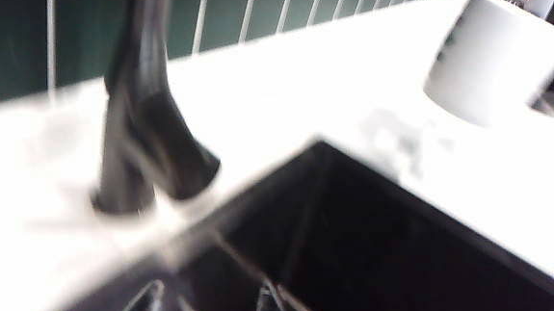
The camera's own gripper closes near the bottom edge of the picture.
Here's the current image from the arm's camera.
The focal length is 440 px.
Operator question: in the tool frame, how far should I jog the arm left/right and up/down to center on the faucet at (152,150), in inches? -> Move 2.2 in to the left and 2.6 in down.
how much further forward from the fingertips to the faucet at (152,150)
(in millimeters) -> Looks like 164 mm.
